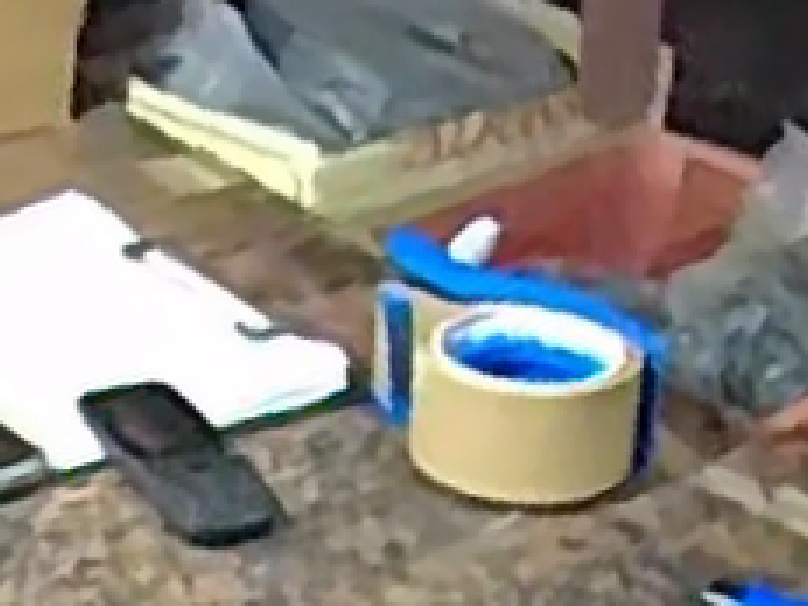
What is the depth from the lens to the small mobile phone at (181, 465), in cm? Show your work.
Opposite edges: (111, 388), (245, 542)
Physical span parallel to the image plane ≈ 8.2 cm
Span in pixels = √((245 − 111)² + (542 − 388)²) = 204 px
Focal length ≈ 2330 px
Depth = focal length × physical span / span in pixels = 2330 × 8.2 / 204 = 93.7 cm
